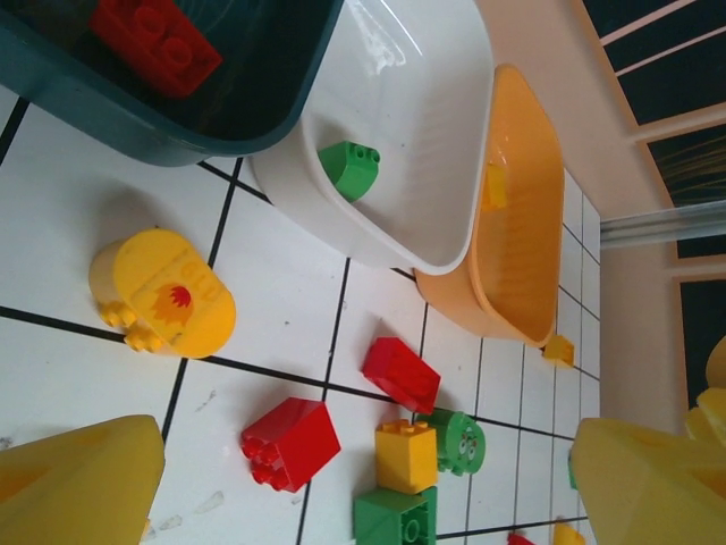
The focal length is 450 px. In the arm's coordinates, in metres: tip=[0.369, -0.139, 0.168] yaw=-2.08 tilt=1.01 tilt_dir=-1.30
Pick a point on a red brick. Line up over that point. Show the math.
Red brick: at (154, 43)
Spot straight below the gripper: (97, 394)
Gap right in the picture ≈ -0.001 m
Gap up in the picture ≈ 0.158 m
Picture right, in the arm's axes = (cos(yaw), sin(yaw)) = (cos(-2.08), sin(-2.08)) = (-0.487, -0.873)
Picture up, in the arm's axes = (-sin(yaw), cos(yaw)) = (0.873, -0.487)
Move = gap right × picture right + gap up × picture up = -0.001 × (-0.487, -0.873) + 0.158 × (0.873, -0.487) = (0.138, -0.076) m
Goal = tip + move = (0.369, -0.139) + (0.138, -0.076) = (0.507, -0.215) m
Length of the move = √(0.138² + (-0.076)²) = 0.158 m
Lined up before moving (within 0.02 m)? 0.158 ≥ 0.02, so no
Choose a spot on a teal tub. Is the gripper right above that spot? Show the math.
Teal tub: at (103, 108)
Spot straight below the gripper: (97, 394)
Gap right in the picture ≈ -0.025 m
Gap up in the picture ≈ 0.105 m
Picture right, in the arm's axes = (cos(yaw), sin(yaw)) = (cos(-2.08), sin(-2.08)) = (-0.487, -0.873)
Picture up, in the arm's axes = (-sin(yaw), cos(yaw)) = (0.873, -0.487)
Move = gap right × picture right + gap up × picture up = -0.025 × (-0.487, -0.873) + 0.105 × (0.873, -0.487) = (0.104, -0.029) m
Goal = tip + move = (0.369, -0.139) + (0.104, -0.029) = (0.473, -0.168) m
Length of the move = √(0.104² + (-0.029)²) = 0.108 m
Lined up (within 0.02 m)? 0.108 ≥ 0.02, so no
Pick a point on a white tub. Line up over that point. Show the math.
White tub: at (397, 114)
Spot straight below the gripper: (97, 394)
Gap right in the picture ≈ 0.204 m
Gap up in the picture ≈ 0.217 m
Picture right, in the arm's axes = (cos(yaw), sin(yaw)) = (cos(-2.08), sin(-2.08)) = (-0.487, -0.873)
Picture up, in the arm's axes = (-sin(yaw), cos(yaw)) = (0.873, -0.487)
Move = gap right × picture right + gap up × picture up = 0.204 × (-0.487, -0.873) + 0.217 × (0.873, -0.487) = (0.090, -0.284) m
Goal = tip + move = (0.369, -0.139) + (0.090, -0.284) = (0.459, -0.423) m
Length of the move = √(0.090² + (-0.284)²) = 0.298 m
Lined up before moving (within 0.02 m)? 0.298 ≥ 0.02, so no
